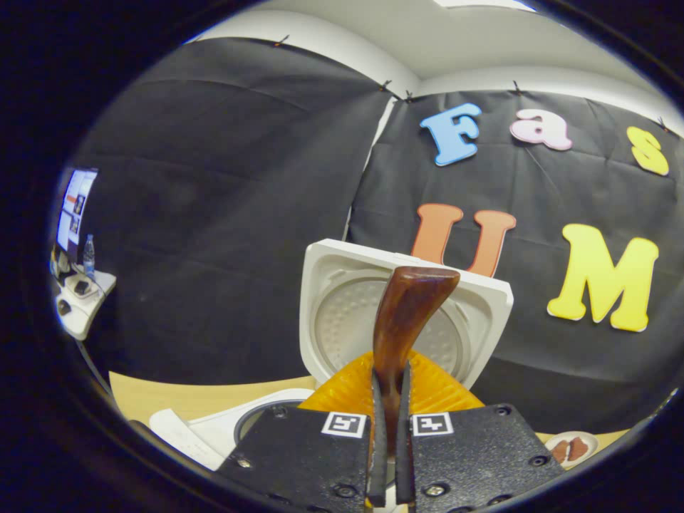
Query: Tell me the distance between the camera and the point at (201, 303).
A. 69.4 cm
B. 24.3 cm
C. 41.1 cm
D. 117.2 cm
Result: A
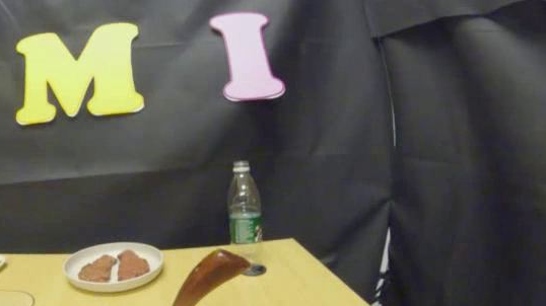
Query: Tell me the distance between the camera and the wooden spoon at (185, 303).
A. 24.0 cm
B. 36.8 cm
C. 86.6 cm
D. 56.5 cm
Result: A
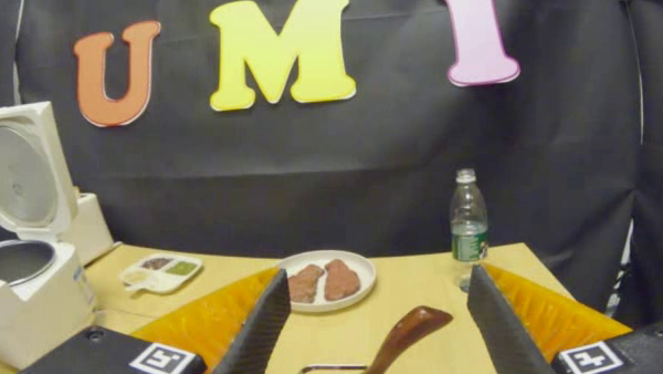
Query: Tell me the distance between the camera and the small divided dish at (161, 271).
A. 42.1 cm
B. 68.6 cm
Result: B
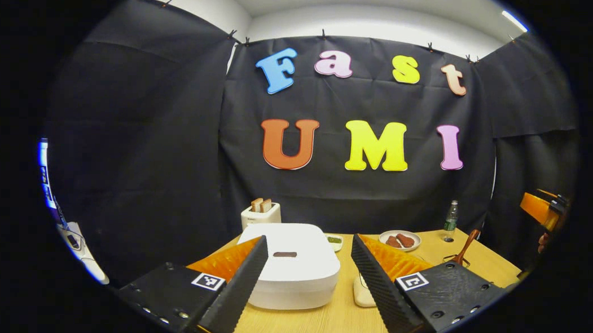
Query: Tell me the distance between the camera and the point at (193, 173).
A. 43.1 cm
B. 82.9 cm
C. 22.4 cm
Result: B
